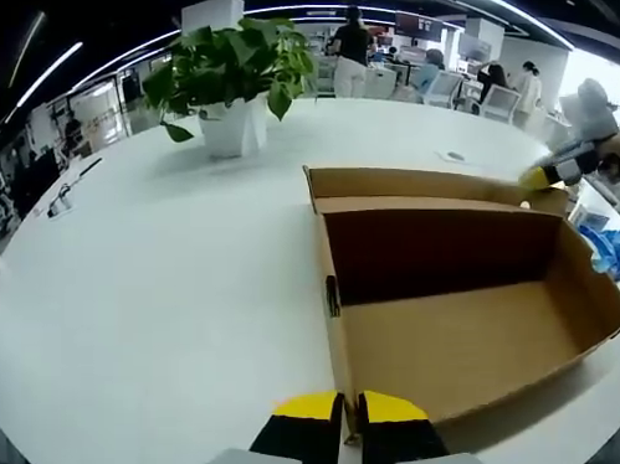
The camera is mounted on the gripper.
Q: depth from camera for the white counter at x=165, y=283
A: 27.4 cm
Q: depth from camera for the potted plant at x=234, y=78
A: 37.4 cm
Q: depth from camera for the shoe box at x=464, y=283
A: 24.1 cm
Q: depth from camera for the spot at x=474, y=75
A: 260.6 cm
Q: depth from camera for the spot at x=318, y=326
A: 22.4 cm
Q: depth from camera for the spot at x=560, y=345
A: 16.4 cm
